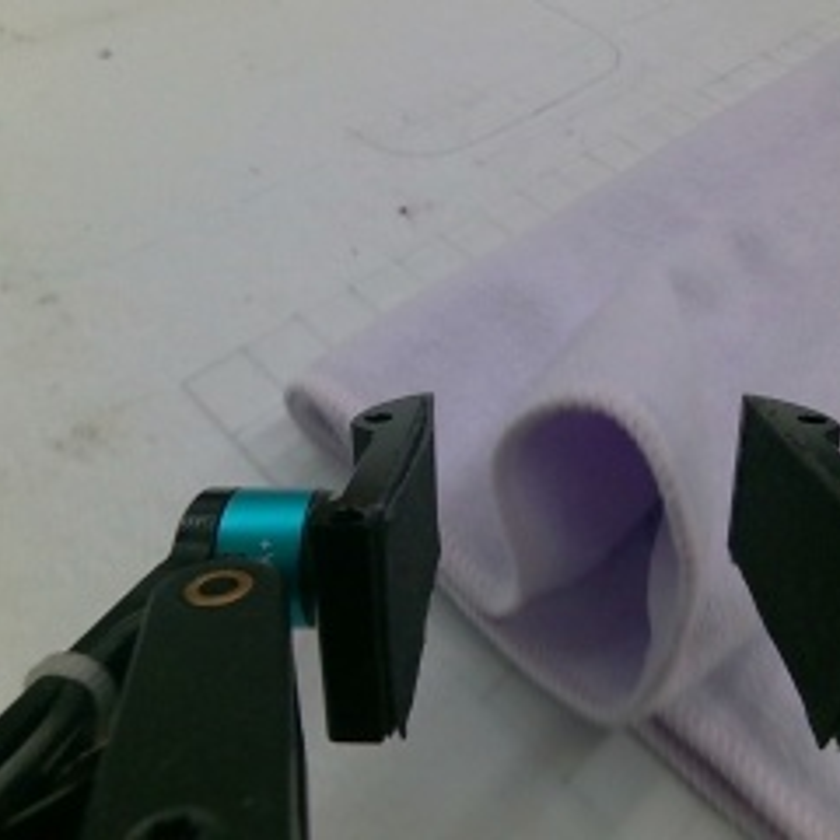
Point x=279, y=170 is 0 inches above the table.
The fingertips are 3 inches off the table.
